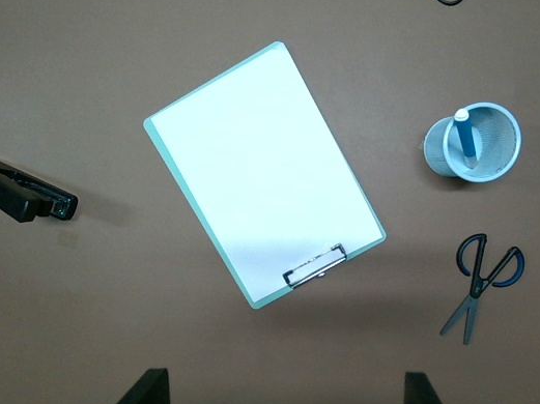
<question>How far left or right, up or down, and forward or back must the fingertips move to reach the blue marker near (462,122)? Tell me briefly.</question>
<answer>Go 174 mm right, 151 mm up and 294 mm forward.</answer>
